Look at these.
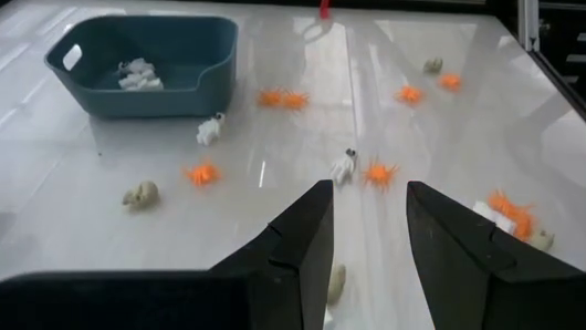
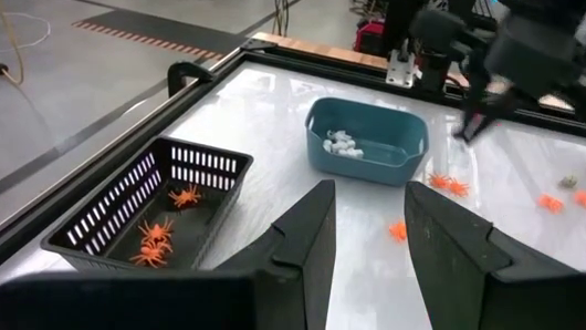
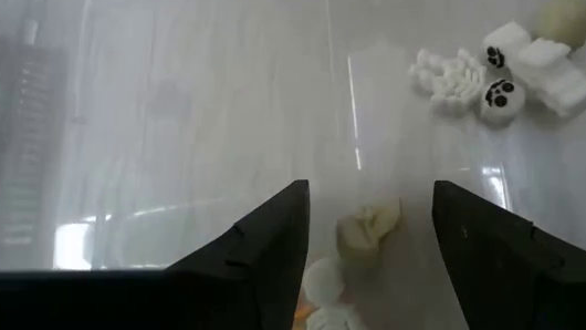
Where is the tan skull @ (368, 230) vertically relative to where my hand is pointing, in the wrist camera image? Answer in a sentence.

Go 8 millimetres down.

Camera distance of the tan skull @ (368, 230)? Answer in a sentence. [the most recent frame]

It's about 107 millimetres away.

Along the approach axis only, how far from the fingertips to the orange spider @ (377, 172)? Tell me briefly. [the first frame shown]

Approx. 183 millimetres.

